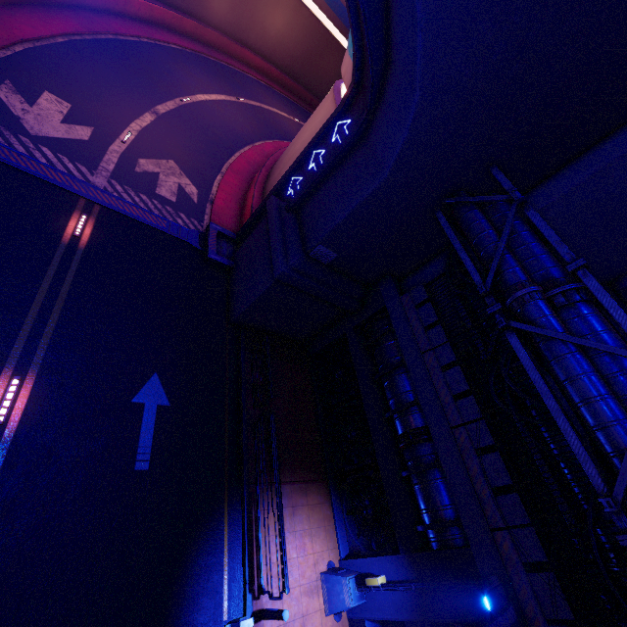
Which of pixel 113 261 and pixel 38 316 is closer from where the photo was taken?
pixel 38 316

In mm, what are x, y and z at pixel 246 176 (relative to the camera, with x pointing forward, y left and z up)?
(21172, 4532, 9230)

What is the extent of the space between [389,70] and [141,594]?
15206 mm

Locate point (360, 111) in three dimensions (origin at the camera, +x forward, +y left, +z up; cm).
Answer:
(1124, -167, 725)

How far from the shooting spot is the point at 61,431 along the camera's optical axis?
315 inches

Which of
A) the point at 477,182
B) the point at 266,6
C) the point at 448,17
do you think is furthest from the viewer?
the point at 266,6

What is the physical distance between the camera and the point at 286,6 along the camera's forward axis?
105 ft

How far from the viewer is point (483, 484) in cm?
848

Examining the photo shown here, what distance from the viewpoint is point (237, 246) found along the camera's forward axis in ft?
53.9

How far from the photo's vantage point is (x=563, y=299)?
793cm

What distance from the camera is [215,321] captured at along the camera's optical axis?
43.1ft

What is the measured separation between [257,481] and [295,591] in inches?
129

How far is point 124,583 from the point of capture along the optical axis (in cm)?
735

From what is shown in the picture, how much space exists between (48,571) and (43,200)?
433 inches

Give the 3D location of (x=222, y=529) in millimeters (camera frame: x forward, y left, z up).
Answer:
(9305, 2690, -6412)

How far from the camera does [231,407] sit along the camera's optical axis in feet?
38.0

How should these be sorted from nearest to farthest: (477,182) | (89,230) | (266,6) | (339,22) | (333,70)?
(477,182)
(89,230)
(266,6)
(339,22)
(333,70)

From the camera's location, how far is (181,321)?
39.6ft

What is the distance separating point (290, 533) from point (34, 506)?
709 cm

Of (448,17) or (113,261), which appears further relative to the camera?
(113,261)

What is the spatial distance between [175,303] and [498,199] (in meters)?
11.6

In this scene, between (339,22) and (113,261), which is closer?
(113,261)

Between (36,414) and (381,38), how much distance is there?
1352 centimetres
